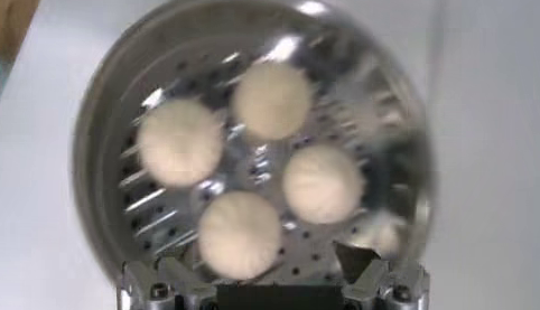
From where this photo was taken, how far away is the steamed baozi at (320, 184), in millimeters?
329 mm.

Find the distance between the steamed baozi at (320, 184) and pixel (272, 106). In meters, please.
Around 0.086 m.

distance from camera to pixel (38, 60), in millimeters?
I'd estimate 456 mm.

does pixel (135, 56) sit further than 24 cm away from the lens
yes

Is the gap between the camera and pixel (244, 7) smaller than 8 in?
no

